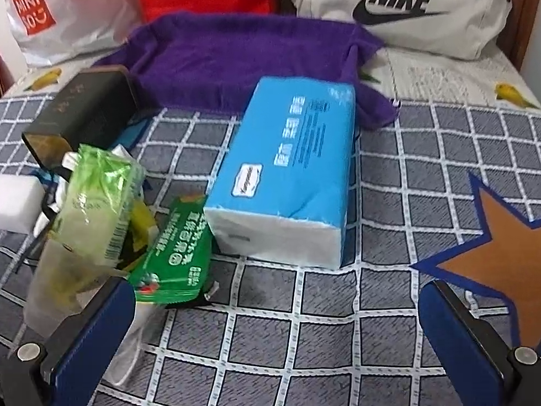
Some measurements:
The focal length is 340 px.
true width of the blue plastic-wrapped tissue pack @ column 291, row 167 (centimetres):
9.1
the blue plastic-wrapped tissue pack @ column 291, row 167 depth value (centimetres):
22.1
